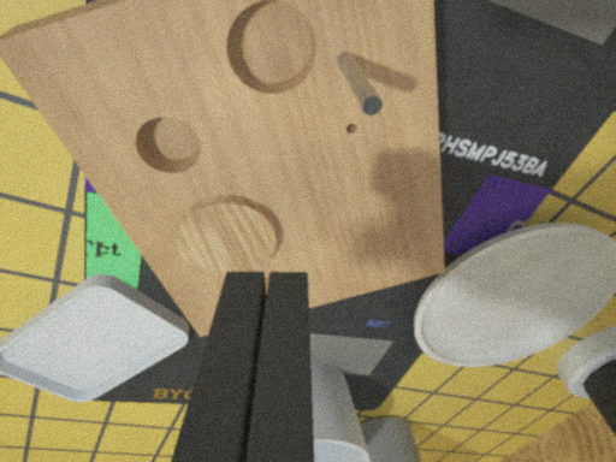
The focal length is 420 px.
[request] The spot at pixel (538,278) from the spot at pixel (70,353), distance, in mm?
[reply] 324
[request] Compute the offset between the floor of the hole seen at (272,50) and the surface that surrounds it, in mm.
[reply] 11
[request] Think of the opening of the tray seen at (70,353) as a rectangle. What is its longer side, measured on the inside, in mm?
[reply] 107
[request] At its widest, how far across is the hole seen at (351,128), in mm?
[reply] 5
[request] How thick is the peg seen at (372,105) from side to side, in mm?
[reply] 6
